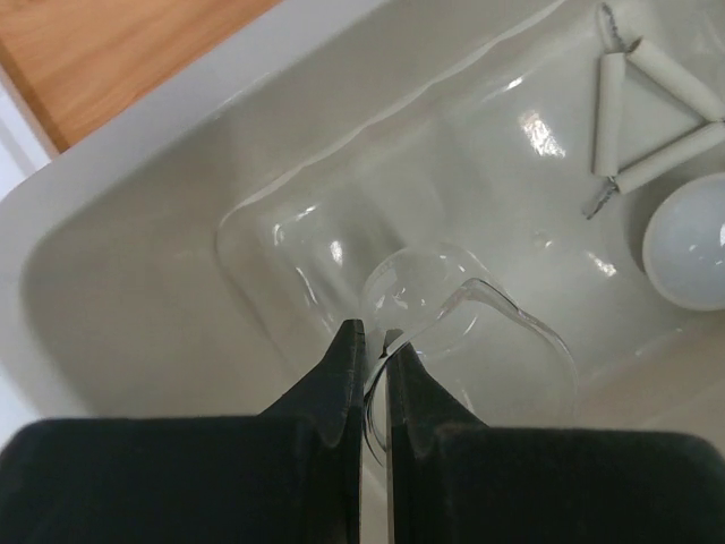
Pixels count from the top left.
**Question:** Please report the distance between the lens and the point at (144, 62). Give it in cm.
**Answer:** roughly 23 cm

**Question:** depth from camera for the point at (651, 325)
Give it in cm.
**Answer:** roughly 25 cm

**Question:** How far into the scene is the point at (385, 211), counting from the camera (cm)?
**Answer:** roughly 24 cm

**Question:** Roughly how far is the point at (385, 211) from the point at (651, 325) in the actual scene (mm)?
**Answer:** roughly 152 mm

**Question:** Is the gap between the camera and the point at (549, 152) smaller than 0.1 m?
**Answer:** no

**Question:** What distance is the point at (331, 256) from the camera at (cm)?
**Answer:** roughly 25 cm

